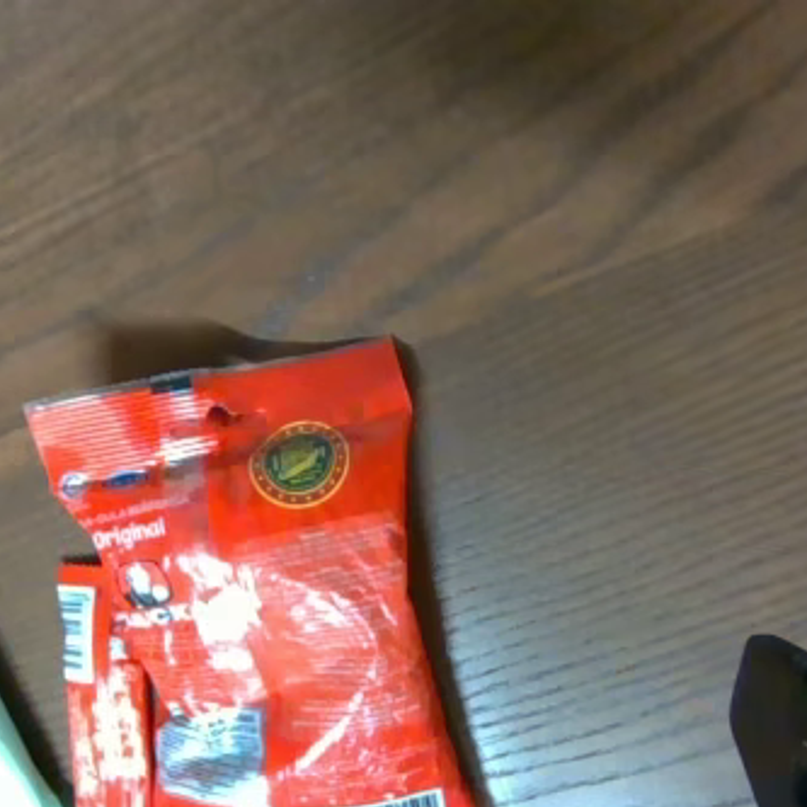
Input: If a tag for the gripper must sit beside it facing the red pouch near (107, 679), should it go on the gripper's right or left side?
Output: left
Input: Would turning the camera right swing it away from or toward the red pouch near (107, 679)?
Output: away from
